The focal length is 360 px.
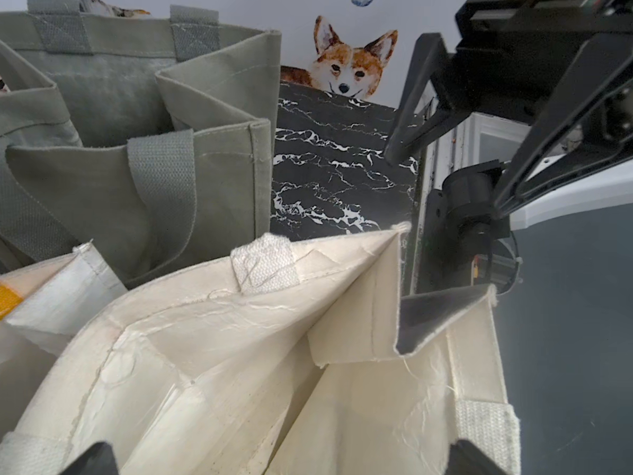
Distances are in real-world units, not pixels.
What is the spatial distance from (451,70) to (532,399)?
16.80 inches

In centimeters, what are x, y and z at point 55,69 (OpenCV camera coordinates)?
(-22.9, -13.7, 29.9)

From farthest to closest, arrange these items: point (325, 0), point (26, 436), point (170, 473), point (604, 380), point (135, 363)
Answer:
point (325, 0) → point (604, 380) → point (170, 473) → point (135, 363) → point (26, 436)

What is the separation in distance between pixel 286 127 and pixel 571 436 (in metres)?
0.587

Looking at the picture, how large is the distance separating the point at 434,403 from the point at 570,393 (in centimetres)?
36.2

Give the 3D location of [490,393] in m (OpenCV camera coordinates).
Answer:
(0.100, 0.086, 0.213)

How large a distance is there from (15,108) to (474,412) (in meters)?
0.360

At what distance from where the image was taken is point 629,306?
0.562 m

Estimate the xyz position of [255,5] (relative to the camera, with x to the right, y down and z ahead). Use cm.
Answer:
(-11.4, -38.7, 65.4)

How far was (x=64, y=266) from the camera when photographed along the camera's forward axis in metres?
0.238

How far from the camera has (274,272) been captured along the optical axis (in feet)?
0.725

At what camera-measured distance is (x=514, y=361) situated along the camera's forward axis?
499 millimetres

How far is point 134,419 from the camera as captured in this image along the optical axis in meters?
0.235

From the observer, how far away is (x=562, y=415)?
18.58 inches

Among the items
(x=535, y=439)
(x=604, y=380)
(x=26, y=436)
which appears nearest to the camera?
(x=26, y=436)

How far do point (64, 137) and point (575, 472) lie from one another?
63.8 cm

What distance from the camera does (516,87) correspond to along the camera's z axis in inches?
8.94

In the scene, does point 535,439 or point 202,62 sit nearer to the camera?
point 202,62

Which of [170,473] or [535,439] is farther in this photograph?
[535,439]

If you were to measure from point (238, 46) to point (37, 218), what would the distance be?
196 mm

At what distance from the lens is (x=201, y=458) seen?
1.177ft

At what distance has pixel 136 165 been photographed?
212 millimetres

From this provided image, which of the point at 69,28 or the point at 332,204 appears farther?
the point at 332,204
